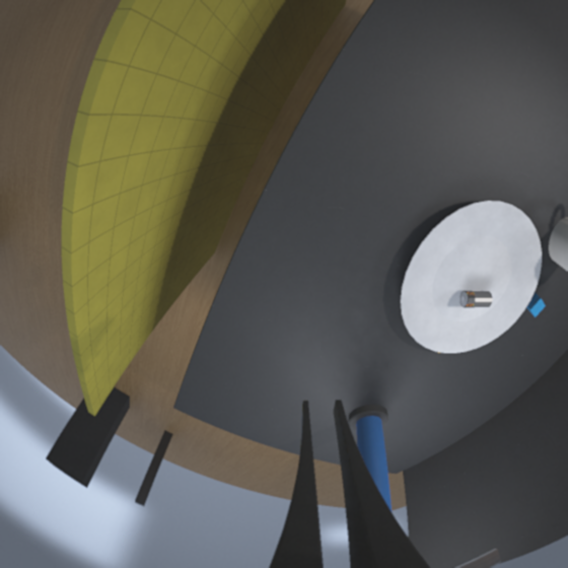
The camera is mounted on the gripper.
Is the battery near (476, 298) left or right of the robot hand? Answer: right
Need to know: does aligning with the plate near (471, 263) require a leftward move of the jaws? (Y/N) Answer: N
Is point (288, 210) on the left or right of the gripper as seen in the photo? Answer: left
In which lateral direction, left or right, does point (205, 348) sit relative to the gripper? Answer: left
point (270, 330) less than 15 centimetres from the end effector fingertips
(Y/N) Answer: N
The battery near (476, 298): how far in front of the fingers, along the direction the hand points? Say it as you would aloud. Answer: twenty-one centimetres
